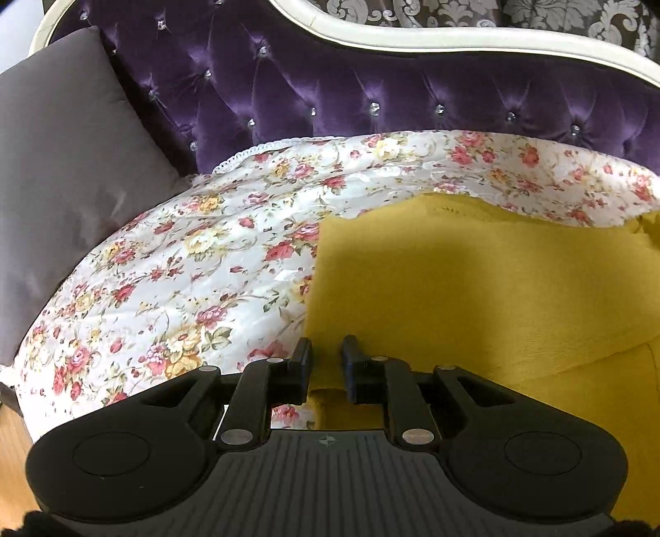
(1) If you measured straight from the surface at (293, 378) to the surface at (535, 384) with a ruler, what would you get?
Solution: Approx. 11 centimeters
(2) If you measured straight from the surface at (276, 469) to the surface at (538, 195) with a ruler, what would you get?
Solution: Approx. 31 centimeters
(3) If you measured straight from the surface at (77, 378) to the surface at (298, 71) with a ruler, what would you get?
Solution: Approx. 46 centimeters
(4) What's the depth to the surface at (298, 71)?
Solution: Approx. 37 centimeters
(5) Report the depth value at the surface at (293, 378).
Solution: Approx. 10 centimeters
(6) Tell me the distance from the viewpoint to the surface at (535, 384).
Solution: Approx. 11 centimeters
